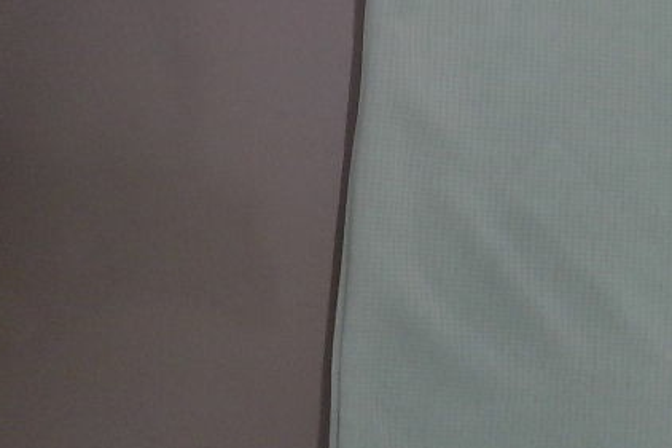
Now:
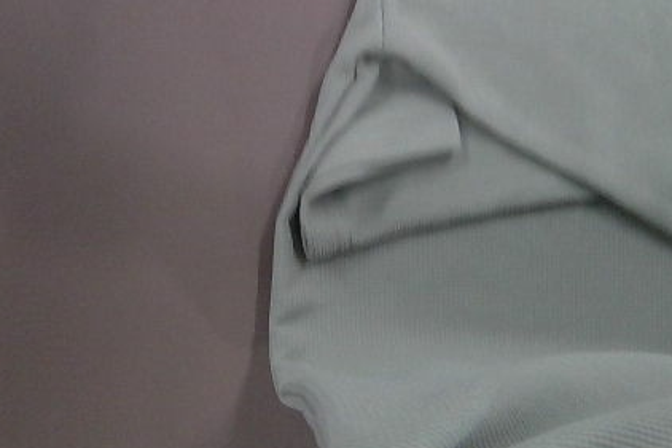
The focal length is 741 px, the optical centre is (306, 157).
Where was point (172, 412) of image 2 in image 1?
[212, 367]
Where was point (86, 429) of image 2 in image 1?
[84, 388]
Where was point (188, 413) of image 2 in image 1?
[235, 371]
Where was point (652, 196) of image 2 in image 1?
out of view
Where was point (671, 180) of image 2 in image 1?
out of view
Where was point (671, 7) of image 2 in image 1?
out of view
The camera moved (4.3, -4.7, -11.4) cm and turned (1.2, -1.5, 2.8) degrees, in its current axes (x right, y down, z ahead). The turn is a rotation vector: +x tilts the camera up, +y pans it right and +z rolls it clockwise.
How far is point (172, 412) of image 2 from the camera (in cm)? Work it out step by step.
Match in image 1: (212, 367)
Lens distortion: small
Without the rotation = (212, 367) rotated by (-1.2, 1.5, -2.8) degrees = (242, 387)
Disparity in x = 242 - 172 = 70 px
Pixels from centre = 242 - 306 = -64 px
Depth = (focal length * move right - pixels from centre * move ahead) / disparity = (741 * 4.3 - (-64) * (-11.4)) / 70 = (3186.3 - 729.6) / 70 = 2456.7 / 70 = 35.1 cm
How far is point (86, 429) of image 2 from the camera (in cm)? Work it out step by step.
Match in image 1: (84, 388)
Lens distortion: small
Without the rotation = (84, 388) rotated by (-1.2, 1.5, -2.8) degrees = (115, 414)
Disparity in x = 115 - 86 = 29 px
Pixels from centre = 115 - 306 = -191 px
Depth = (focal length * move right - pixels from centre * move ahead) / disparity = (741 * 4.3 - (-191) * (-11.4)) / 29 = (3186.3 - 2177.4) / 29 = 1008.9 / 29 = 34.8 cm
